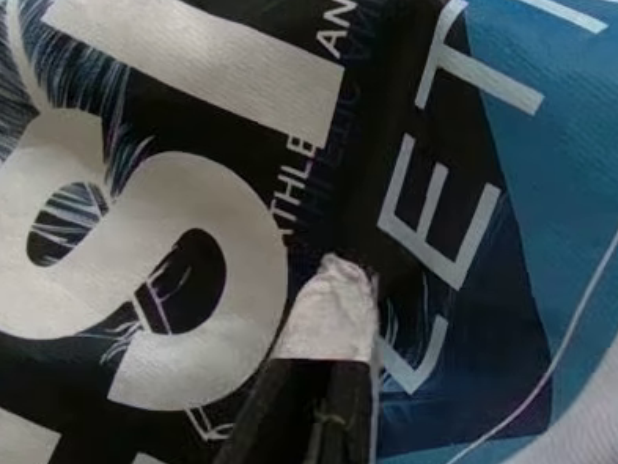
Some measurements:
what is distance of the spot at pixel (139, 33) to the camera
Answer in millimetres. Around 132 millimetres
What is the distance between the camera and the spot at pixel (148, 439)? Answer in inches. Around 5.0 inches
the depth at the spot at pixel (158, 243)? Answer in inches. Around 5.1 inches
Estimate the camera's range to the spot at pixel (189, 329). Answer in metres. Around 0.127 metres
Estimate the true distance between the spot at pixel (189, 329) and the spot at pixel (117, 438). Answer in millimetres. Around 16 millimetres
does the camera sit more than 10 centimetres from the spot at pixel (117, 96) Yes
